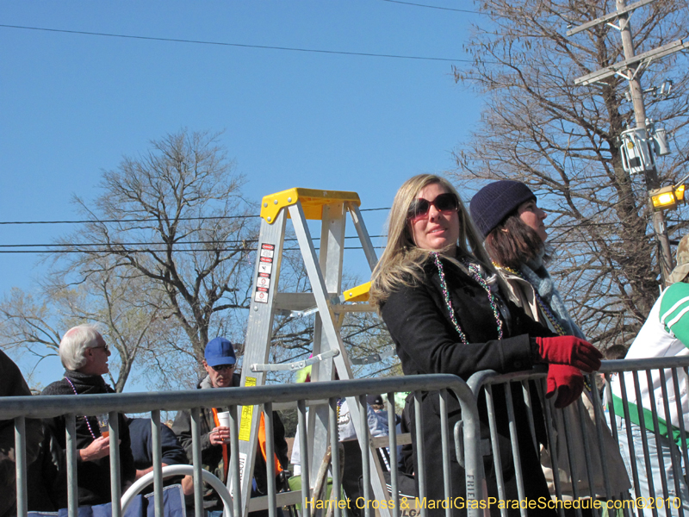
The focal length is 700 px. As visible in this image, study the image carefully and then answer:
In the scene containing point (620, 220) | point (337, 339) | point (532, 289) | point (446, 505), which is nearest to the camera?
point (446, 505)

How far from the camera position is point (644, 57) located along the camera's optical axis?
48.8ft

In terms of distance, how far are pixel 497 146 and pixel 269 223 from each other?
639 inches

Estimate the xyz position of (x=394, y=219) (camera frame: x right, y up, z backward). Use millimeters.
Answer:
(181, 143, -2570)

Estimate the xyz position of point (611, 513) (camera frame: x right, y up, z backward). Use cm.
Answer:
(102, -97, -267)

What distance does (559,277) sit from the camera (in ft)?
58.3

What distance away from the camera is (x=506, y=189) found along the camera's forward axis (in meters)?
2.96

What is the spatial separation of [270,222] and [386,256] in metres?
1.59

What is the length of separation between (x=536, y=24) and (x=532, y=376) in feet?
62.4

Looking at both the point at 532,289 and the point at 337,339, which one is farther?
the point at 337,339

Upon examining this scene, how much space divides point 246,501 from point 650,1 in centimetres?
1464

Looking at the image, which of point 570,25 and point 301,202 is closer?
point 301,202

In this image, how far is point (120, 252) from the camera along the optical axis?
82.8ft

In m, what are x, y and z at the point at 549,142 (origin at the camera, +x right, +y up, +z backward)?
(5.61, 3.18, -19.28)

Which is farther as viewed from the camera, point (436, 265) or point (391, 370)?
point (391, 370)

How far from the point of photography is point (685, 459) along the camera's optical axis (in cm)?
291

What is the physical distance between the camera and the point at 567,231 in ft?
59.9

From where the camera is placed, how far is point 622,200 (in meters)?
17.7

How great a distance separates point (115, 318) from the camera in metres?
26.8

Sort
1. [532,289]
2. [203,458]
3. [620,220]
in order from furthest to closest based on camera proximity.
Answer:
[620,220] → [203,458] → [532,289]

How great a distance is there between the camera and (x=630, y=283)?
1745 cm

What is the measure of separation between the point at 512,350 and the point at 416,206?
659 mm

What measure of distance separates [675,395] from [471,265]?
115 cm
